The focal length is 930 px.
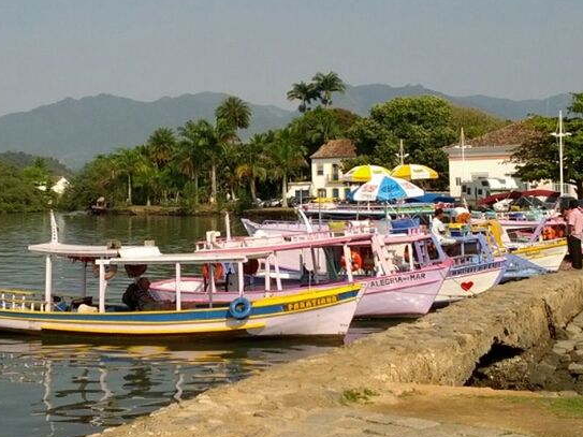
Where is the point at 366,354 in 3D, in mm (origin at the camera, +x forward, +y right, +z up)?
(13431, 1055, -1927)

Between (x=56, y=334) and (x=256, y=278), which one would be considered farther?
(x=256, y=278)

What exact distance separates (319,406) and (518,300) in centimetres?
1015

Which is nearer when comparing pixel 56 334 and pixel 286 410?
pixel 286 410

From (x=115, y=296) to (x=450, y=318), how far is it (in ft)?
58.1

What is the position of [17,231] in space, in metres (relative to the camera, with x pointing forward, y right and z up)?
(77.55, -23.19, -1.13)

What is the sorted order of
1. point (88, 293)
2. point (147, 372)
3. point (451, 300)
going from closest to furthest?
point (147, 372) < point (451, 300) < point (88, 293)

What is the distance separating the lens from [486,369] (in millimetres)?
16926

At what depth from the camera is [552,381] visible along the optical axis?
16.2m

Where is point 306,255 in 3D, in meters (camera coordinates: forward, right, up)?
(27.94, 0.43, -1.08)

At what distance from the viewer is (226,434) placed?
31.1 feet

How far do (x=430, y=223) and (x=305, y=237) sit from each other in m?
5.25

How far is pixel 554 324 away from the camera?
20.6m

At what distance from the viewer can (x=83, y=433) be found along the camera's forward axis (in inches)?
587

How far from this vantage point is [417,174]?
54553 millimetres

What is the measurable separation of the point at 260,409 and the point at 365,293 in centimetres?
1613

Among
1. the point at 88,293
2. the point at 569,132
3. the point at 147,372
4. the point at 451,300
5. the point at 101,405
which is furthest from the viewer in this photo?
the point at 569,132

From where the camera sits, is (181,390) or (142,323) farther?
(142,323)

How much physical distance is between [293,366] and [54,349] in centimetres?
1145

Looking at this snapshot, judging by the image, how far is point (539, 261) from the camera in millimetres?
31888

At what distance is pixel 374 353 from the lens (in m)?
13.5

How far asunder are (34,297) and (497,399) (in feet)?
65.4

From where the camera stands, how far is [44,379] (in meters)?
19.3
